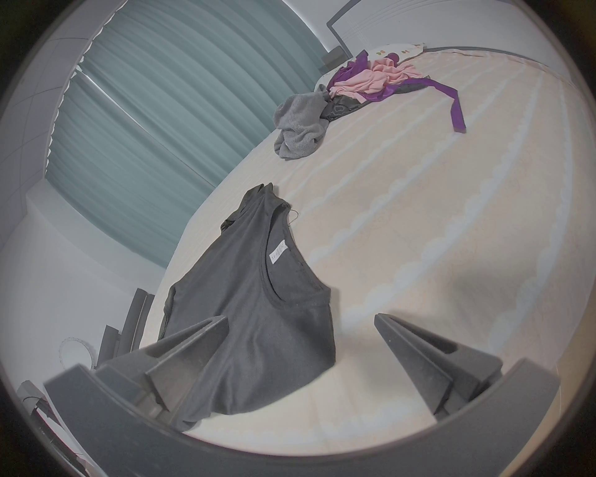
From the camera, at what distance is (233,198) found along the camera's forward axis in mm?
558

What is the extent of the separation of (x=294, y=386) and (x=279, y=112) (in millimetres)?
522

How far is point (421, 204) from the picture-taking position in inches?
4.99

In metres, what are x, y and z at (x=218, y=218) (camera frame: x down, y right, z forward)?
(-0.073, -0.285, 0.540)

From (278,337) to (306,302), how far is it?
4.5 centimetres

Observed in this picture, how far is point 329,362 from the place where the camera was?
102 mm

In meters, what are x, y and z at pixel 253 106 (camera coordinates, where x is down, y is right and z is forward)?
(-1.156, -0.389, 1.143)

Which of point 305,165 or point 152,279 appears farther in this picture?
point 152,279

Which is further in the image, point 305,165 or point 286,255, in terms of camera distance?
point 305,165

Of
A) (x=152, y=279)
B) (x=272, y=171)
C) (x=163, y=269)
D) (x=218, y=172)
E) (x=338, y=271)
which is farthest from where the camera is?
(x=163, y=269)

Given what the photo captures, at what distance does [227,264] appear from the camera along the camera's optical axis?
29.2 cm

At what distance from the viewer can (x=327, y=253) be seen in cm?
16.8

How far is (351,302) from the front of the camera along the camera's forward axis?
0.124m

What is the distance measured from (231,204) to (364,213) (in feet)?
1.599

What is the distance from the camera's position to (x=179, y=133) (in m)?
1.091

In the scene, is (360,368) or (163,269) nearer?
(360,368)

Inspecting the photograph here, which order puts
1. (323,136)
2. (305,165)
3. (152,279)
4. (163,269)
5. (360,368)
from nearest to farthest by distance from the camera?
1. (360,368)
2. (305,165)
3. (323,136)
4. (152,279)
5. (163,269)

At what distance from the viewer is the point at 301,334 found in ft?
0.422

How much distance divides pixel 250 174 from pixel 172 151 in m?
1.294

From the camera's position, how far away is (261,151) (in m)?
0.801

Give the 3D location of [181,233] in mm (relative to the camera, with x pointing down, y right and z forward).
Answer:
(-59, -1492, 1776)

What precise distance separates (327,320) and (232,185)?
77.1 centimetres

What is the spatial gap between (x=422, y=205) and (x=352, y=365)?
0.148m
